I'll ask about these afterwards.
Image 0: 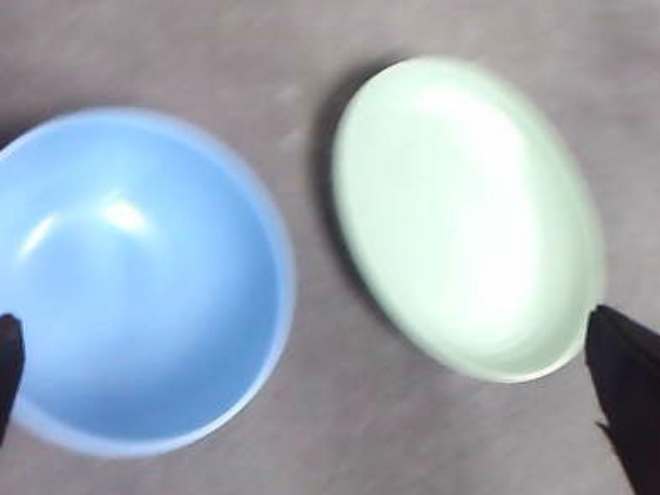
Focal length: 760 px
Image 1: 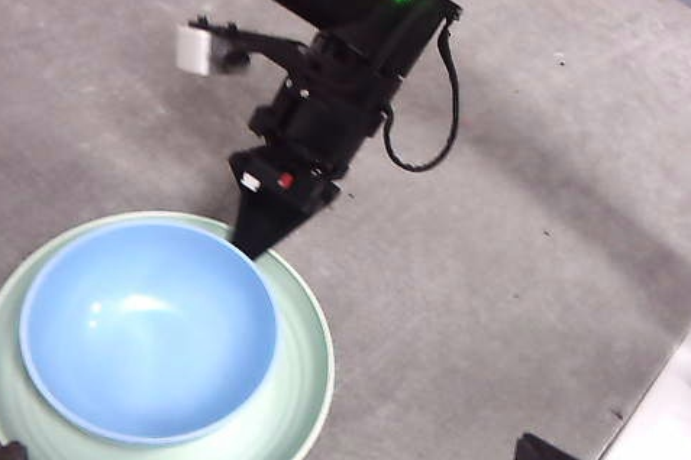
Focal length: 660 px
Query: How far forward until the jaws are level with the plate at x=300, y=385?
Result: 24.4 centimetres.
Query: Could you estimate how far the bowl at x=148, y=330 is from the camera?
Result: 41.8 centimetres.
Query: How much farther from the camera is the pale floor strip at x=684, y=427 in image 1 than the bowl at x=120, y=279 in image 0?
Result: 10.2 centimetres.
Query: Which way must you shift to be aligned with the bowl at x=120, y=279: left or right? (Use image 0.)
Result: Left.
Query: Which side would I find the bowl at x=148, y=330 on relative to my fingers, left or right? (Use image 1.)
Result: Left.
